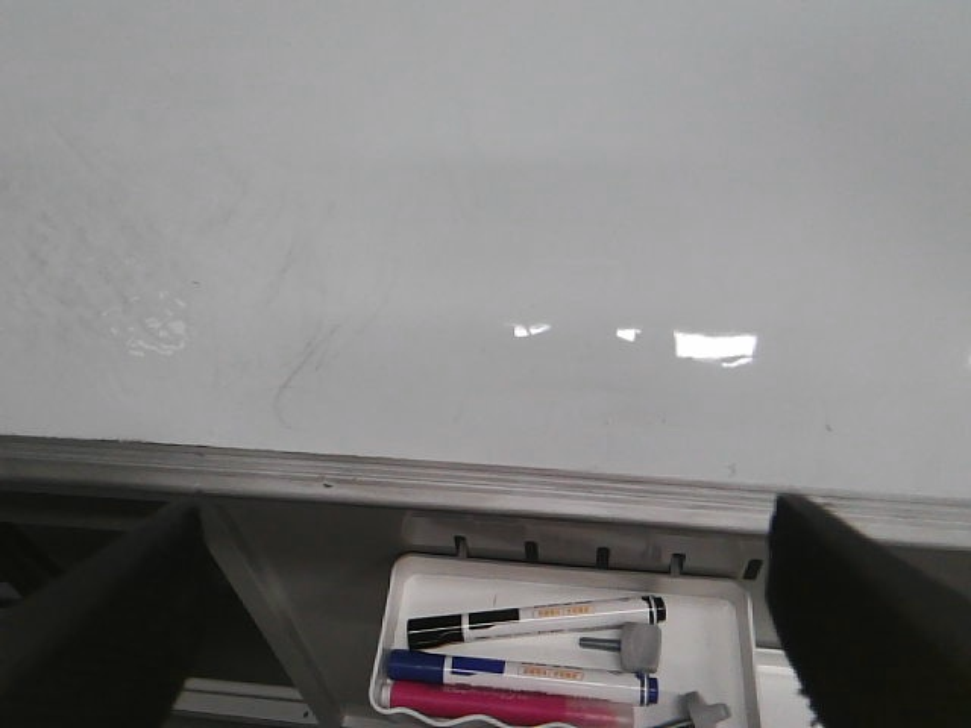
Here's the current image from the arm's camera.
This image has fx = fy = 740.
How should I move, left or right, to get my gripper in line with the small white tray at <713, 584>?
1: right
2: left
1: right
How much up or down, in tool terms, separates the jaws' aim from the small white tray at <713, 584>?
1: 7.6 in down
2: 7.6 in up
1: 7.6 in down
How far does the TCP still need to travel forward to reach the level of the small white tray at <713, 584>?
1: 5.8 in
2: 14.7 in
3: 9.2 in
3: 9.2 in
